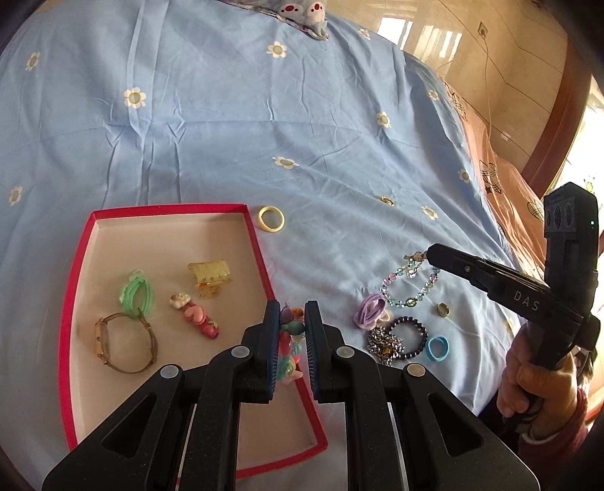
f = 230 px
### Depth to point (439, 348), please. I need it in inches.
9.0

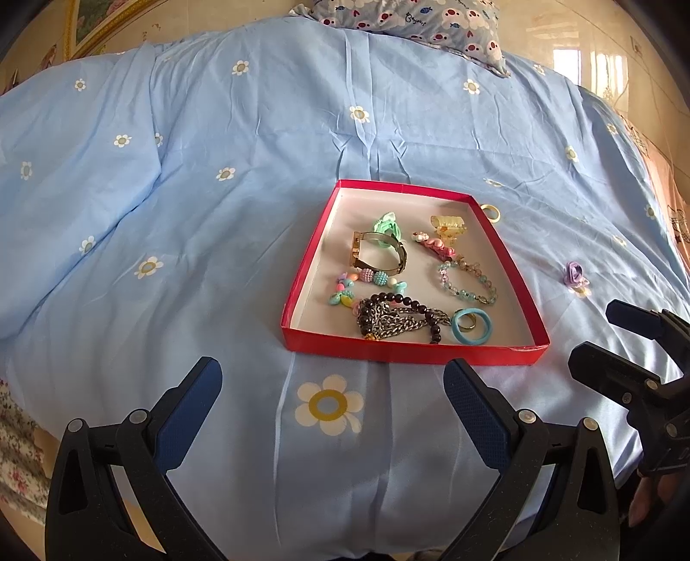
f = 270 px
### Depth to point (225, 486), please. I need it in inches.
4.9

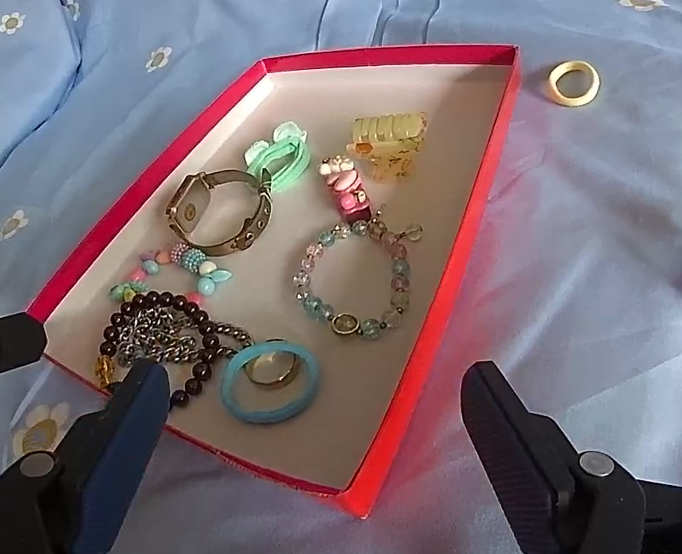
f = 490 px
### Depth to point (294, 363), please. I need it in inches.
7.7

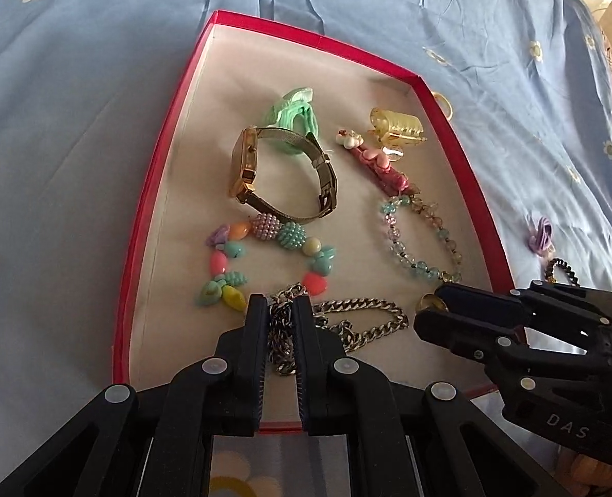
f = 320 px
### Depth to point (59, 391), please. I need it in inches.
3.6

